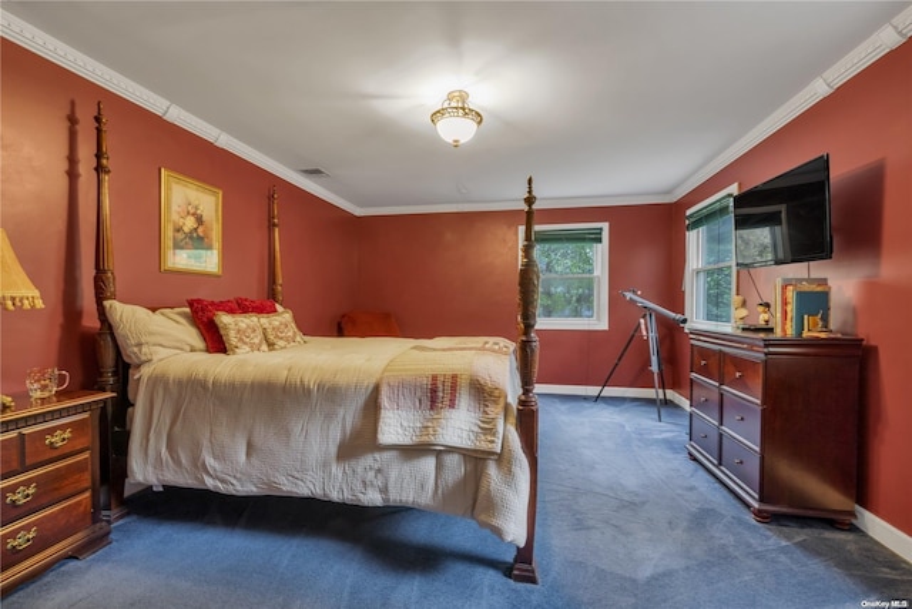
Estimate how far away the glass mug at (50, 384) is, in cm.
169.0
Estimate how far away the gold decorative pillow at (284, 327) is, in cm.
271.9
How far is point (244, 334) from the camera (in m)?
2.367
